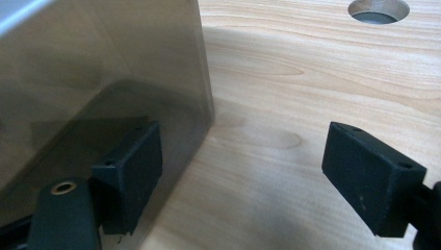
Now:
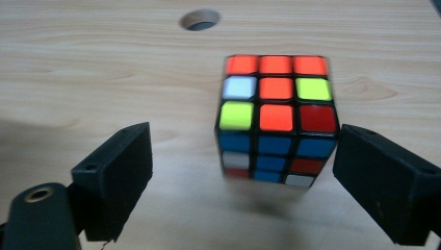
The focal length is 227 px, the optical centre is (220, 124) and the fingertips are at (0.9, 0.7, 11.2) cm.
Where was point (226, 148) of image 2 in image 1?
out of view
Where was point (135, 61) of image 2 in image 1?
[303, 56]
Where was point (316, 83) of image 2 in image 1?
out of view
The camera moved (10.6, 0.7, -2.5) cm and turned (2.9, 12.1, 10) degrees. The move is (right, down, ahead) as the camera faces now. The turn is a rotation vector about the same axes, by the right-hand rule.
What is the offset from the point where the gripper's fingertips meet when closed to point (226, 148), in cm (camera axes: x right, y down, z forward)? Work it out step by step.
Same point in image 1: out of view, so can't triangulate
Depth ≈ 12.0 cm
Right of the camera = (x − centre x) × depth / focal length = (226 − 220) × 12.0 / 227 = 0.3 cm
Down from the camera = (y − centre y) × depth / focal length = (148 − 124) × 12.0 / 227 = 1.3 cm
Offset = (right, down, depth) − fingertips = (0.3, 1.3, 12.0) − (0.9, 0.7, 11.2) = (-0.6, 0.6, 0.8) cm
Would the fingertips close on that exact spot? maybe
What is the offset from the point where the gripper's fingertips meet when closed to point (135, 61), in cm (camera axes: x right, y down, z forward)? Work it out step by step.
Same point in image 1: (303, 56)
Lens distortion: small
Without the rotation = (303, 56) rotated by (-2.9, -12.1, -10) degrees = (240, 63)
Disparity in x = 240 − 135 = 105 px
Pixels from centre = 240 − 220 = 20 px
Depth = (focal length × move right − pixels from centre × move ahead) / disparity = (227 × 10.6 − 20 × (-2.5)) / 105 = (2406.2 − (-50)) / 105 = 2456.2 / 105 = 23.4 cm
Right of the camera = (x − centre x) × depth / focal length = (135 − 220) × 23.4 / 227 = -8.8 cm
Down from the camera = (y − centre y) × depth / focal length = (61 − 124) × 23.4 / 227 = -6.5 cm
Offset = (right, down, depth) − fingertips = (-8.8, -6.5, 23.4) − (0.9, 0.7, 11.2) = (-9.7, -7.2, 12.2) cm
Would the fingertips close on that exact spot? no
